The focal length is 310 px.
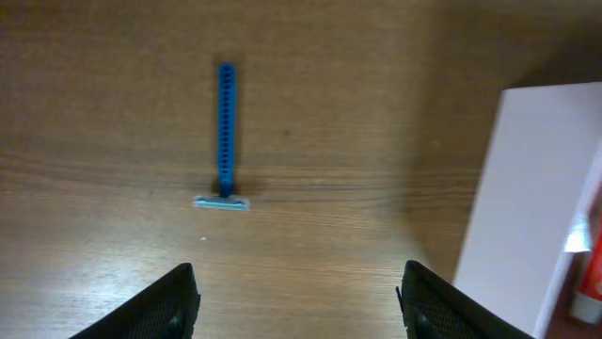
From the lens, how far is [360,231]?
0.868ft

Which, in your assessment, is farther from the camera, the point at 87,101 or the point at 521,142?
the point at 87,101

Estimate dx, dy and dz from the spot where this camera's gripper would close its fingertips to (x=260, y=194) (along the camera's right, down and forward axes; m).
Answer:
(-0.034, -0.013, 0.164)

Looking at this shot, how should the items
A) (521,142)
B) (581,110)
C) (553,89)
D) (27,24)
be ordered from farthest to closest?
(27,24)
(521,142)
(553,89)
(581,110)

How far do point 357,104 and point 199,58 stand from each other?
128 mm

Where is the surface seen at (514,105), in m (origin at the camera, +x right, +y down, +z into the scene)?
(0.158, -0.048, 0.225)

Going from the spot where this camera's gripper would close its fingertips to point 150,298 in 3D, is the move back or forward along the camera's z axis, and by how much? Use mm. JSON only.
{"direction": "back", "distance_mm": 25}

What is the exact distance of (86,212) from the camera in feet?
0.868

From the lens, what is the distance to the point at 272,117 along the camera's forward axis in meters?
0.245

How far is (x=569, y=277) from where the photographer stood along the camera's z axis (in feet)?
0.875

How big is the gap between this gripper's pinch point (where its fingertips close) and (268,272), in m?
0.191

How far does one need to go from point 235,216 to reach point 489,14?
0.255 m

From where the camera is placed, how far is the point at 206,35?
0.763ft

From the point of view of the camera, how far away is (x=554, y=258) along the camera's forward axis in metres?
0.172

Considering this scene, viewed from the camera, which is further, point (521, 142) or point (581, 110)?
point (521, 142)

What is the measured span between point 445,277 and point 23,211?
0.378 m

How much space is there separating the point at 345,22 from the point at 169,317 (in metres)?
0.223

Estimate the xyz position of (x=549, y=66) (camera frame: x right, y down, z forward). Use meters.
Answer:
(0.192, -0.080, 0.233)

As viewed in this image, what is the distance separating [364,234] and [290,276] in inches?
3.01

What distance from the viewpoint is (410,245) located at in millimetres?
267

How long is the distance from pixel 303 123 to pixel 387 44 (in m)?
0.088

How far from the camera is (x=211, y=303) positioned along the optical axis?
0.926ft

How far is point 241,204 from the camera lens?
0.256m

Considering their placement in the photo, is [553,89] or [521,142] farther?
[521,142]

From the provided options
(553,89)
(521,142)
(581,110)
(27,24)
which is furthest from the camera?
(27,24)

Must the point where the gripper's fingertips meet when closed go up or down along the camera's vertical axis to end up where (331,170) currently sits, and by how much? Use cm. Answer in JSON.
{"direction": "up", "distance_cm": 3.3}

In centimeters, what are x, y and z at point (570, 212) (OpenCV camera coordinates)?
(14.8, 2.3, 16.6)
